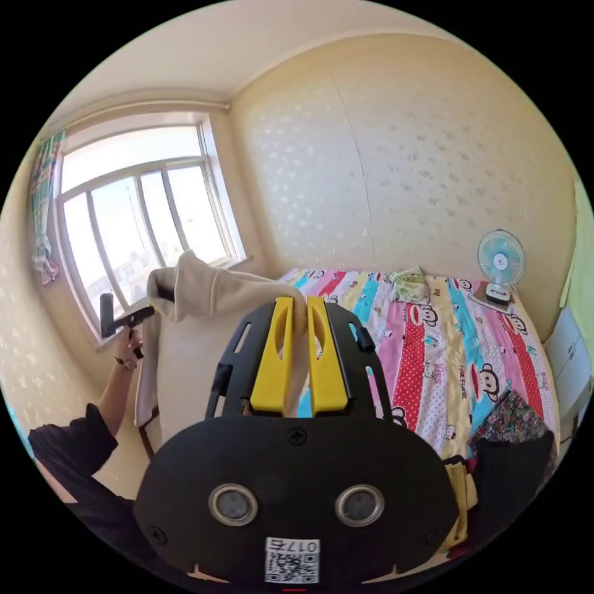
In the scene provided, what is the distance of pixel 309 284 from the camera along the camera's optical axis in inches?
58.48

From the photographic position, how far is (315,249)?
1.636 metres

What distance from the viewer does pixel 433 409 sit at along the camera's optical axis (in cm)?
40.8

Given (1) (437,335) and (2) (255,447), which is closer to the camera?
(2) (255,447)

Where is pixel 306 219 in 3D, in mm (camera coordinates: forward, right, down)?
(1515, 102, -778)

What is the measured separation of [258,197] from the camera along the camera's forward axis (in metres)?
1.653

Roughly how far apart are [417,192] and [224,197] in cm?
178.7

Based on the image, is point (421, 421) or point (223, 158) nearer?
point (421, 421)

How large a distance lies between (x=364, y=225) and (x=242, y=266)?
1.279m

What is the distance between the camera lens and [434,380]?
0.494 m

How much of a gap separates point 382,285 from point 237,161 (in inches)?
78.52

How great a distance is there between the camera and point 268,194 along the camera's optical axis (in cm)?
157.5

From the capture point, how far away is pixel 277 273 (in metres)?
2.066

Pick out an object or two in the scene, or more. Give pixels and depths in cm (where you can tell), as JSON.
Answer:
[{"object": "cartoon-print bed", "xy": [433, 346], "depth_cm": 62.7}, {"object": "small fan", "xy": [500, 263]}]

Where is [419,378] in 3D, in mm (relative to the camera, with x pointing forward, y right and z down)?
(525, 474, 291)

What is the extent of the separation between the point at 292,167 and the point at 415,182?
3.369 ft

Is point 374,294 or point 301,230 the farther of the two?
point 301,230

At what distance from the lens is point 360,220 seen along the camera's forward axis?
125.3 cm
